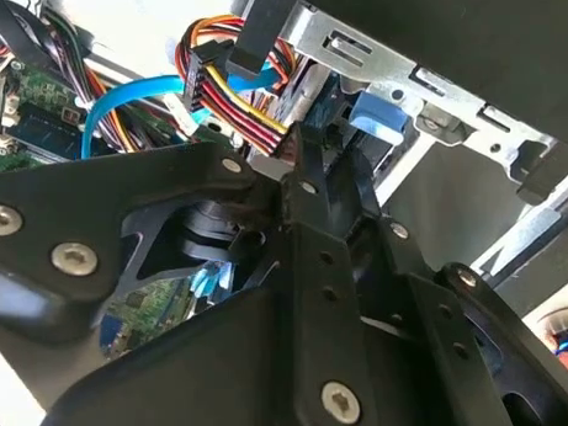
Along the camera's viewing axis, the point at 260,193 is 11.6 centimeters out.
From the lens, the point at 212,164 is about 11.2 centimeters away.
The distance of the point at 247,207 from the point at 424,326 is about 4.6 centimeters.
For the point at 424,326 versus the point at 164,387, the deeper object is the point at 424,326.
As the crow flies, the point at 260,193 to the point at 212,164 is 1.3 centimeters.
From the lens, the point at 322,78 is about 15.4 centimeters away.
